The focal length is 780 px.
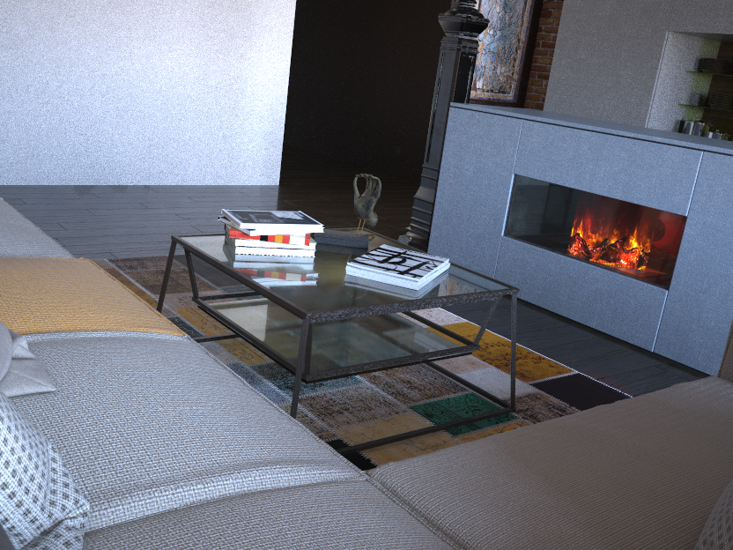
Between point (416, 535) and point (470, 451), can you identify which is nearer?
point (416, 535)

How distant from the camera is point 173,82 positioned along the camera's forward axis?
17.2 ft

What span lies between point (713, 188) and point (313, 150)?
18.6ft

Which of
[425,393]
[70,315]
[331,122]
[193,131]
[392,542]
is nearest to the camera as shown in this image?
[392,542]

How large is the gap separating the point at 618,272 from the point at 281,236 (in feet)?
5.36

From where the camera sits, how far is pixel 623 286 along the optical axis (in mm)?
3259

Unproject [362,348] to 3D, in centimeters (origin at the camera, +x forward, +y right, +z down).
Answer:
(227, -1, 21)

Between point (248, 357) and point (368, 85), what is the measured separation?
529 cm

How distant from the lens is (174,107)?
531cm

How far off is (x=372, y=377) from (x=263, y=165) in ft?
11.8

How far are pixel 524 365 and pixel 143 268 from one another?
66.7 inches

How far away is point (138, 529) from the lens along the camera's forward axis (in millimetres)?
970

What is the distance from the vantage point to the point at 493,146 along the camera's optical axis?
376cm

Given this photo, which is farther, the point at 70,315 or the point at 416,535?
the point at 70,315

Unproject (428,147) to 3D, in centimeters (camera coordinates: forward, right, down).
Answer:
(436, 34, -70)

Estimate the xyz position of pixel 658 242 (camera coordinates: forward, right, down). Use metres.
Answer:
(3.15, 1.16, -0.13)

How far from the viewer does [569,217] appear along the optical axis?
3.47 metres

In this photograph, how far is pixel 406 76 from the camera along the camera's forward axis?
7.02m

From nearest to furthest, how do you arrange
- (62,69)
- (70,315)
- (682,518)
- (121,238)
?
(682,518) → (70,315) → (121,238) → (62,69)

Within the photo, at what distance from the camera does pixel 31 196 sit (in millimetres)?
4546

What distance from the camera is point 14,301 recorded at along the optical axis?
5.44ft

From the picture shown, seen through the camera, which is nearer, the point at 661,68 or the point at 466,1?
the point at 466,1

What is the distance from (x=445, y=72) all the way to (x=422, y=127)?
2.68 m
